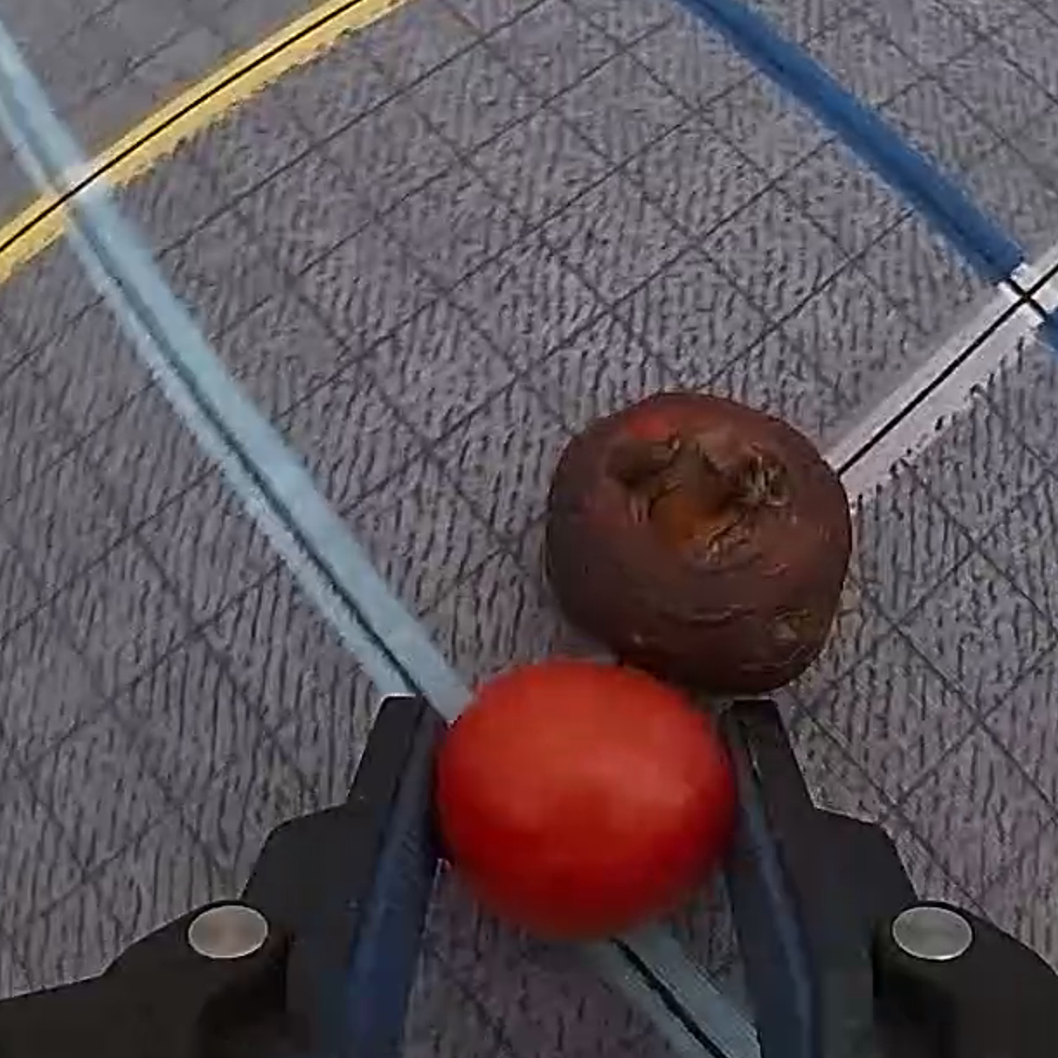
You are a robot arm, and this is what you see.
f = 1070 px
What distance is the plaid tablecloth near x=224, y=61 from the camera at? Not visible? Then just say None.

In this image, the depth of the plaid tablecloth near x=224, y=61 is roughly 16.4 centimetres.

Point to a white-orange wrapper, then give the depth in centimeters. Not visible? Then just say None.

None

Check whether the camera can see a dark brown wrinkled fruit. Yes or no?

yes

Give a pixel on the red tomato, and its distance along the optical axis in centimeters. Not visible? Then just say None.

x=582, y=797, 9.9 centimetres

